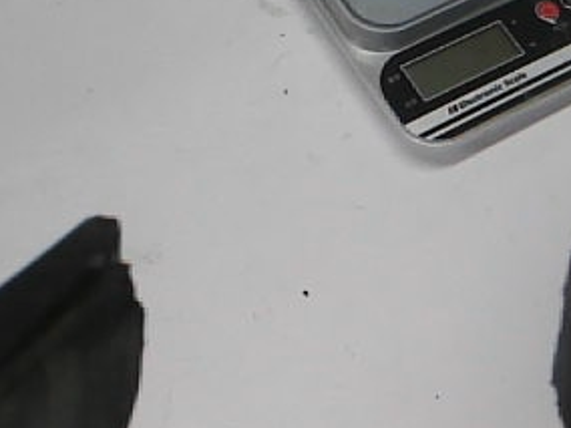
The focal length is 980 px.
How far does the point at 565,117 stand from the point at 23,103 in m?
0.245

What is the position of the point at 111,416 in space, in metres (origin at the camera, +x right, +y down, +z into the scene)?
(-0.018, 0.021, 0.113)

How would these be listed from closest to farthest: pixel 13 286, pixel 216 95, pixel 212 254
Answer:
1. pixel 13 286
2. pixel 212 254
3. pixel 216 95

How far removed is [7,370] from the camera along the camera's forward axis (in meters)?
0.087

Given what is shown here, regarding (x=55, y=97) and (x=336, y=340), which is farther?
(x=55, y=97)

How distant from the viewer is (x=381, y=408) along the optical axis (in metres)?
0.388

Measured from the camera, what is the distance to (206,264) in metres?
0.414

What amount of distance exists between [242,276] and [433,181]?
0.300ft

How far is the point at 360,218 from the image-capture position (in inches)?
16.59

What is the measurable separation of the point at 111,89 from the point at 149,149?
37 mm

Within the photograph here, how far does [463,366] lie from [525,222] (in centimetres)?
6.9

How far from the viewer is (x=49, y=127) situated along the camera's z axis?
0.443m

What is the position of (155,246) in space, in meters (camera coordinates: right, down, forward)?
(-0.053, 0.013, 0.418)

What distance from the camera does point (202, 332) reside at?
40.3 centimetres

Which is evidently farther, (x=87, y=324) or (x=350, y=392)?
(x=350, y=392)

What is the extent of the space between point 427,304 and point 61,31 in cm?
21.2

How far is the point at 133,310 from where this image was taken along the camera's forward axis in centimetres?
11.8

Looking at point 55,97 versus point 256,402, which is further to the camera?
point 55,97

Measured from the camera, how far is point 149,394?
15.47 inches

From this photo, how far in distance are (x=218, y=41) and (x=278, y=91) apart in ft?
0.132

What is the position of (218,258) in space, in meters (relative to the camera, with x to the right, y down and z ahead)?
(-0.027, 0.018, 0.416)

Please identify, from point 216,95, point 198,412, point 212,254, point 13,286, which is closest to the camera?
point 13,286

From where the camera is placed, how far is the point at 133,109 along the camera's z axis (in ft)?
1.465
